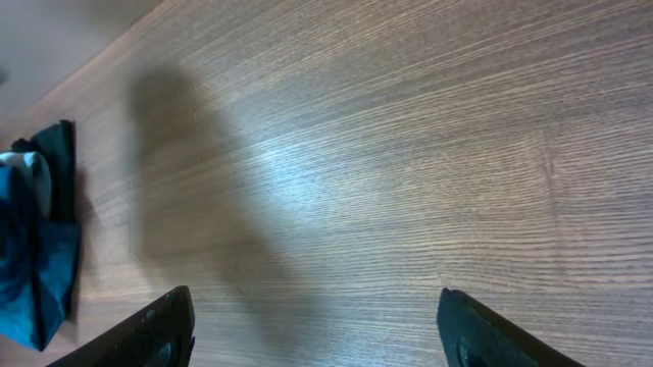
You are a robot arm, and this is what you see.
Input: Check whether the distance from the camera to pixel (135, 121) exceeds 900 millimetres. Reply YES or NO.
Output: NO
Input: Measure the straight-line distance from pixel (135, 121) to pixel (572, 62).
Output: Approx. 482 millimetres
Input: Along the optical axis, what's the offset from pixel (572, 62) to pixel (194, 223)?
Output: Approx. 176 millimetres
